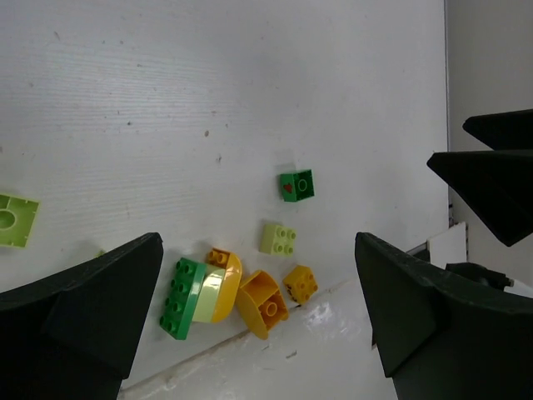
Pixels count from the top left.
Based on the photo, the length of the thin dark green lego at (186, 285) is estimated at 62 mm.
